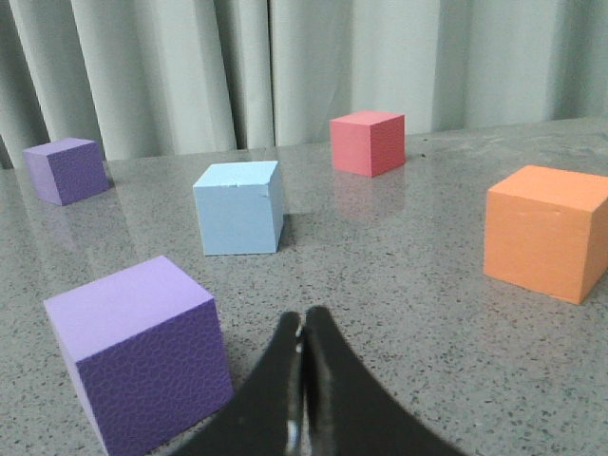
Relative to the gripper, the purple cube at (138, 332) is on the left.
The along-axis distance from the fingertips to the pink cube at (368, 138) works out to 41.2 cm.
Measured along the approach axis, the fingertips are short of the orange cube at (545, 213) by 16.3 cm.
